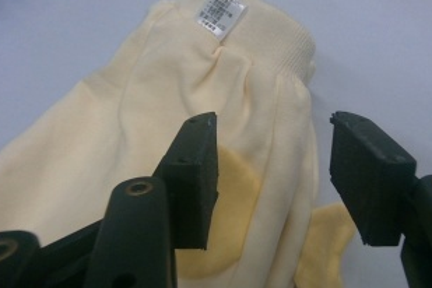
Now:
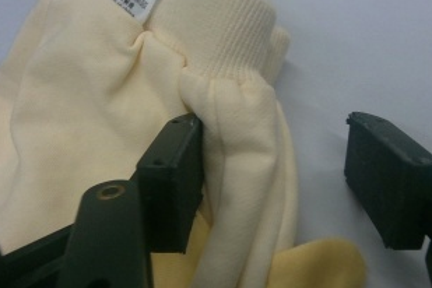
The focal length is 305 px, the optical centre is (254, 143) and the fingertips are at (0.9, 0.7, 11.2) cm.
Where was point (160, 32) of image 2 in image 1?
[234, 47]
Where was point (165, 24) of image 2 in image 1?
[238, 41]
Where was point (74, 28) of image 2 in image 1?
[169, 44]
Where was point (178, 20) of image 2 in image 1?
[249, 39]
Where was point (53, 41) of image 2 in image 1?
[154, 51]
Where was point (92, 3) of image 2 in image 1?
[184, 27]
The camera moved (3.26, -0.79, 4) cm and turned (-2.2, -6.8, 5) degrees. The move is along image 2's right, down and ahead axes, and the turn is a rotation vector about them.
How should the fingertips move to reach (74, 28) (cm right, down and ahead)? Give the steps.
Match in image 1: (169, 44)
Lens distortion: small
Without the rotation = (169, 44) rotated by (2.2, 6.8, -5) degrees = (197, 40)
Shift in x = 197 - 74 = 123 px
Pixels from centre = 197 - 254 = -57 px
Depth = (focal length * move right - pixels from centre * move ahead) / shift = (305 * 3.26 - (-57) * 4) / 123 = (994.3 - (-228)) / 123 = 1222.3 / 123 = 9.9 cm
Right of the camera = (x - centre x) * depth / focal length = (74 - 254) * 9.9 / 305 = -5.8 cm
Down from the camera = (y - centre y) * depth / focal length = (28 - 143) * 9.9 / 305 = -3.7 cm
Offset = (right, down, depth) - fingertips = (-5.8, -3.7, 9.9) - (0.9, 0.7, 11.2) = (-6.7, -4.4, -1.3) cm
Is that point where the fingertips would close? no
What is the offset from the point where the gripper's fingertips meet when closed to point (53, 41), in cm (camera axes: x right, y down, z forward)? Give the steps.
Match in image 1: (154, 51)
Lens distortion: small
Without the rotation = (154, 51) rotated by (2.2, 6.8, -5) degrees = (184, 49)
Shift in x = 184 - 53 = 131 px
Pixels from centre = 184 - 254 = -70 px
Depth = (focal length * move right - pixels from centre * move ahead) / shift = (305 * 3.26 - (-70) * 4) / 131 = (994.3 - (-280)) / 131 = 1274.3 / 131 = 9.7 cm
Right of the camera = (x - centre x) * depth / focal length = (53 - 254) * 9.7 / 305 = -6.4 cm
Down from the camera = (y - centre y) * depth / focal length = (41 - 143) * 9.7 / 305 = -3.2 cm
Offset = (right, down, depth) - fingertips = (-6.4, -3.2, 9.7) - (0.9, 0.7, 11.2) = (-7.3, -3.9, -1.5) cm
Is that point where the fingertips would close? no
